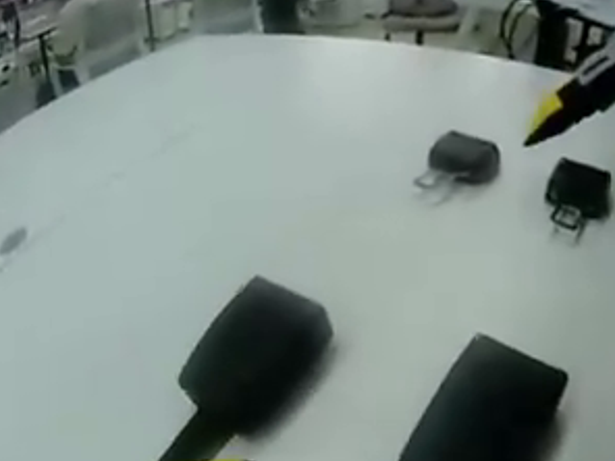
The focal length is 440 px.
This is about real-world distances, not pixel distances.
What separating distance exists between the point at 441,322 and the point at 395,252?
0.069 metres

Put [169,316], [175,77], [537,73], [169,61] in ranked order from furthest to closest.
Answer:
[169,61]
[175,77]
[537,73]
[169,316]

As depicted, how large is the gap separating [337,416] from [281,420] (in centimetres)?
2.8

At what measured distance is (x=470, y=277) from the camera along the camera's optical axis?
0.849ft

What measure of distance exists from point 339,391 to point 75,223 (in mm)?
319

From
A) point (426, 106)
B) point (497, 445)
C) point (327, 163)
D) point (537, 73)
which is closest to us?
point (497, 445)

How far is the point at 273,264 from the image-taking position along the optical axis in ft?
0.974

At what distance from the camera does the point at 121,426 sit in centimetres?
20.8

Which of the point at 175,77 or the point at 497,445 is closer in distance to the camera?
the point at 497,445

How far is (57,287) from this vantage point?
315 mm

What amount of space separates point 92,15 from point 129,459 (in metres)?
2.533

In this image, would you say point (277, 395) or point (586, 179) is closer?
point (277, 395)

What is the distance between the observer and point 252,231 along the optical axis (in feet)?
1.091

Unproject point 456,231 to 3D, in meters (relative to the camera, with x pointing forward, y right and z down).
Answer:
(0.299, 0.104, 0.000)

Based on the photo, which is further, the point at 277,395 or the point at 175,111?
the point at 175,111

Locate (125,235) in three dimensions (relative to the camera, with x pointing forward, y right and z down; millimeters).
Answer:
(358, -158, 2)

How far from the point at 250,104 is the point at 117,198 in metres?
0.234

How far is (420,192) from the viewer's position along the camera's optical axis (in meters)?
0.345

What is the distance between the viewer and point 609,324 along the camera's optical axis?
207 millimetres

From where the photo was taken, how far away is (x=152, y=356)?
0.806 feet

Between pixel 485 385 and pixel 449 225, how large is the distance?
159 millimetres

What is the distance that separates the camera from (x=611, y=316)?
21.1 cm

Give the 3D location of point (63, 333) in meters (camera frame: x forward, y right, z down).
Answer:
(0.272, -0.177, 0.065)
